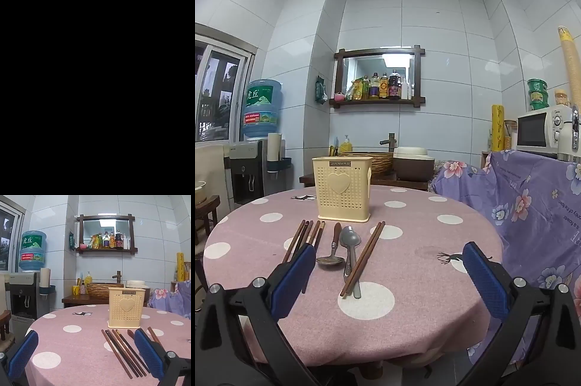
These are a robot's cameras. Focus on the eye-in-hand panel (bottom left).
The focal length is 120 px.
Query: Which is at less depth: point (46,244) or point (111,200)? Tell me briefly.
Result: Looks like point (46,244).
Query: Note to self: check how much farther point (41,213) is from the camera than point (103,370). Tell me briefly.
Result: Something like 897 mm.
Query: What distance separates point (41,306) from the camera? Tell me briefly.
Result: Somewhere near 1022 mm.
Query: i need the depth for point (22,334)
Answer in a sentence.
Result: That's 943 mm.
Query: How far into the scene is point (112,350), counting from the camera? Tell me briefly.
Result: Depth: 293 mm.
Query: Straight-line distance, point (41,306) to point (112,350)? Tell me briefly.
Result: Around 912 mm.
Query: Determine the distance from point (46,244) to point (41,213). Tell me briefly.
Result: About 457 mm.
